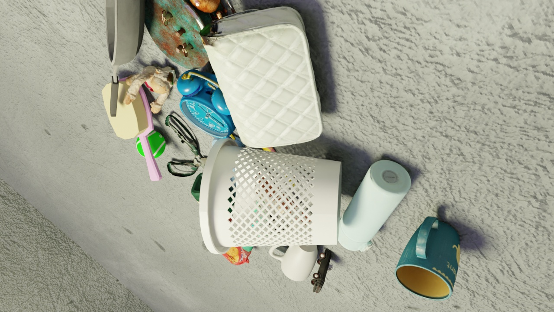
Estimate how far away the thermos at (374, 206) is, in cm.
66.3
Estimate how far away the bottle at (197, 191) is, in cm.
87.2
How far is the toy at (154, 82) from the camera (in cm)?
74.6
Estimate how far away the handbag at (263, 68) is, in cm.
56.2
